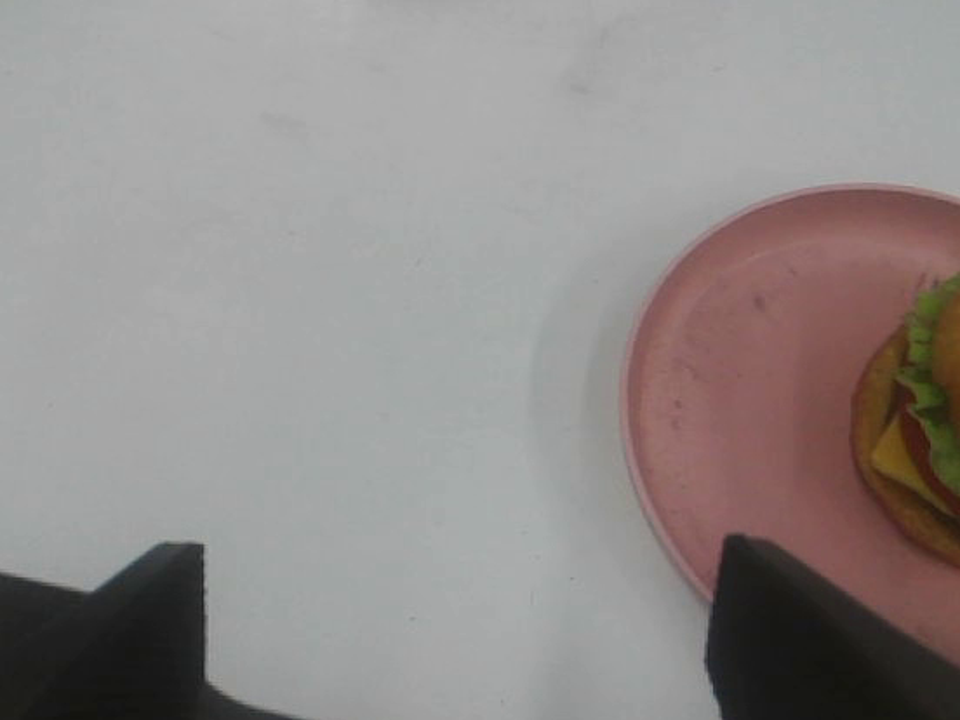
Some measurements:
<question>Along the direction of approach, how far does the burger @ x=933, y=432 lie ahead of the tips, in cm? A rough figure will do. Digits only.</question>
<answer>15</answer>
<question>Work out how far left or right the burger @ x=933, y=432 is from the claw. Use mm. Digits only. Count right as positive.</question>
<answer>157</answer>
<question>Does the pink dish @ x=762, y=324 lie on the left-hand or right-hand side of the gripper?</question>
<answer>right</answer>
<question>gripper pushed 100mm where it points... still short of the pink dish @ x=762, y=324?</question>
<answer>Yes.</answer>
